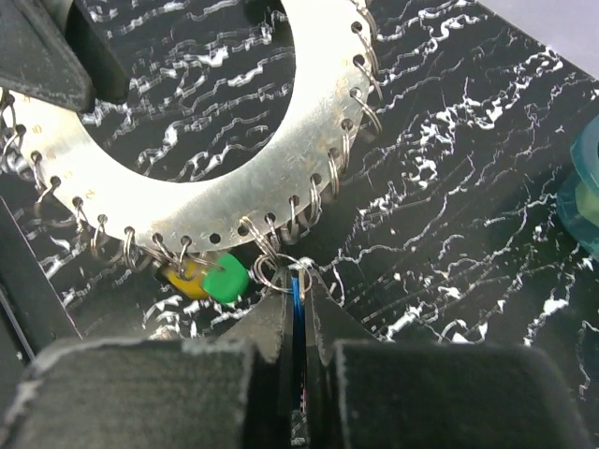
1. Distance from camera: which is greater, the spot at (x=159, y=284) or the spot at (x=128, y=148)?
The spot at (x=128, y=148)
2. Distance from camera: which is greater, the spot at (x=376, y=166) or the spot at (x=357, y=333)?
The spot at (x=376, y=166)
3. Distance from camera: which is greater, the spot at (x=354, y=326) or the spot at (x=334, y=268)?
The spot at (x=334, y=268)
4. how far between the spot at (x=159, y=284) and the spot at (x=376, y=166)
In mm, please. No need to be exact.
259 millimeters
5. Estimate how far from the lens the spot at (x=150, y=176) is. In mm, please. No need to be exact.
385 millimeters
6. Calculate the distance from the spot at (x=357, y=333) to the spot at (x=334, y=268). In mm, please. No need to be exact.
269 millimeters
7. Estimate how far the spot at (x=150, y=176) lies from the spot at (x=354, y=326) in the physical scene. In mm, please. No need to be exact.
353 millimeters
